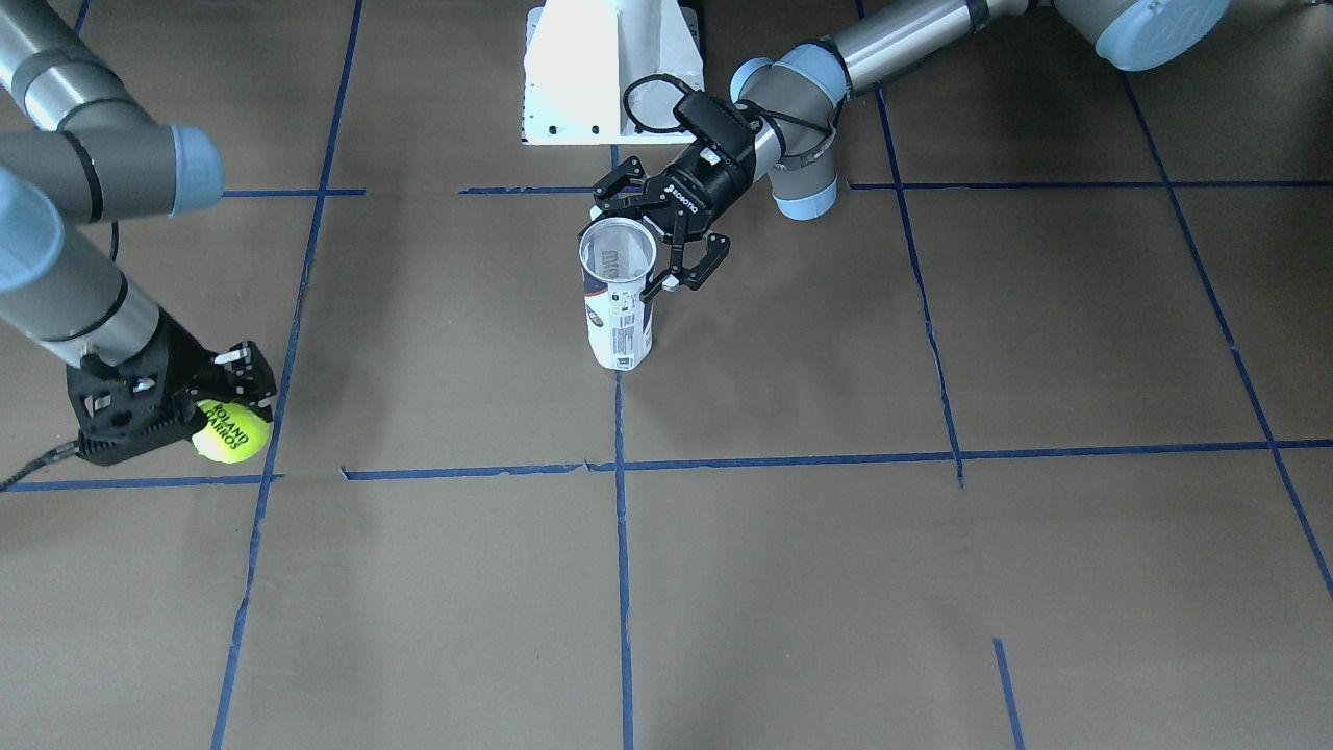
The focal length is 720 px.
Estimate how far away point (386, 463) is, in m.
0.82
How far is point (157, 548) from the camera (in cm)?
77.8
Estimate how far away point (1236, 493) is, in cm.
85.3
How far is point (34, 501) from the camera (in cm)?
78.6
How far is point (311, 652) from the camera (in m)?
0.74
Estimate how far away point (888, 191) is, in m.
1.02
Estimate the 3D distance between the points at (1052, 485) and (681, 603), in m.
0.46
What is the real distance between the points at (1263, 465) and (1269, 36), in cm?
78.9
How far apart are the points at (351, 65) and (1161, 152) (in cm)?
121.0
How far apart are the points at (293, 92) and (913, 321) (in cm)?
92.9
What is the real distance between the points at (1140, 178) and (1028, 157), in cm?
16.7
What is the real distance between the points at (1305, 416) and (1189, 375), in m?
0.14
